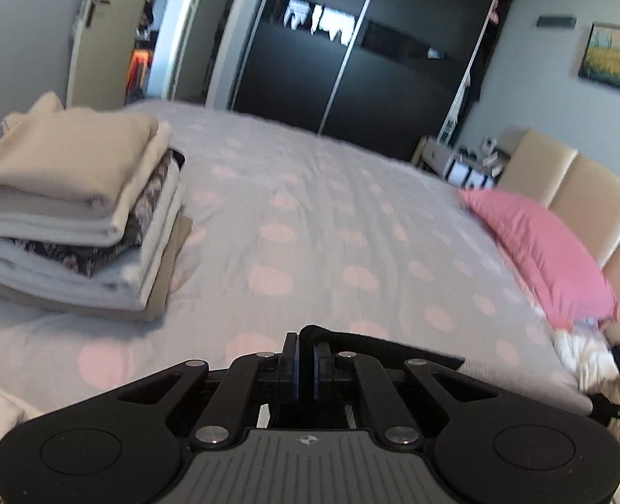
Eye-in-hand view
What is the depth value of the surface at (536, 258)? 86.5 centimeters
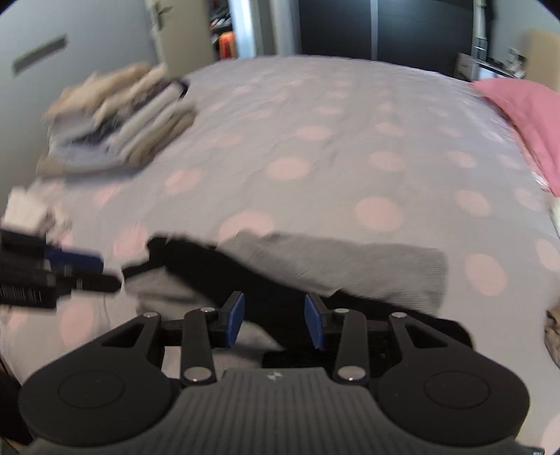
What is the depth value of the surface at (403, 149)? 46.5 centimeters
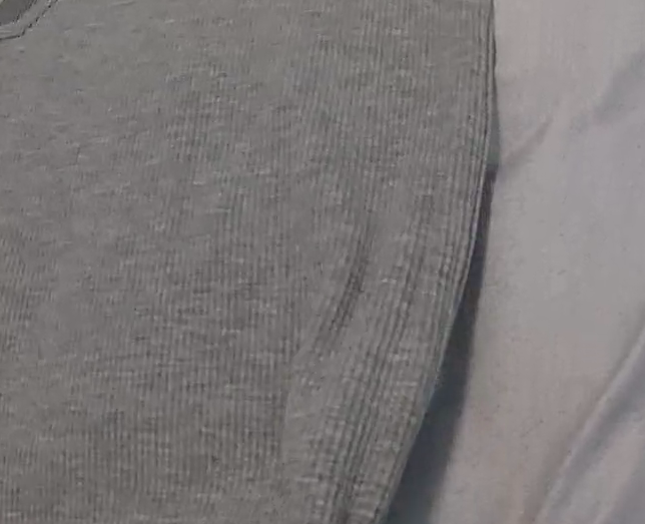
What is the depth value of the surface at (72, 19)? 28.8 centimeters
